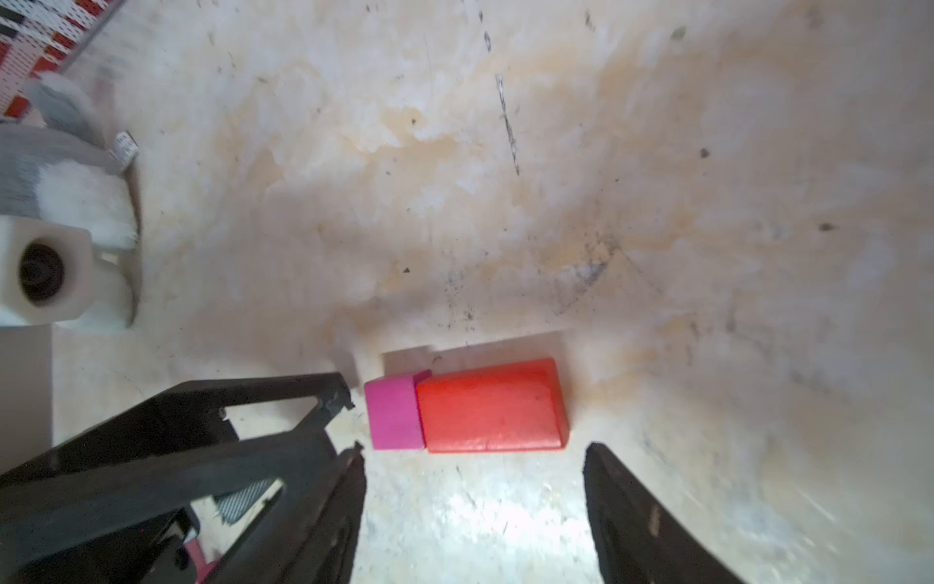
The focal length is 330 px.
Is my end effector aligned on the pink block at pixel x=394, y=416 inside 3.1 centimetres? no
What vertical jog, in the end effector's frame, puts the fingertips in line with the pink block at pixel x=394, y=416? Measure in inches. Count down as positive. 1.1
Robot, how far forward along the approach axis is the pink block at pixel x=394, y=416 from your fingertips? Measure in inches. 1.9
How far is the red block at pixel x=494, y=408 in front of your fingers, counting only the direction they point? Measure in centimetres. 3.3
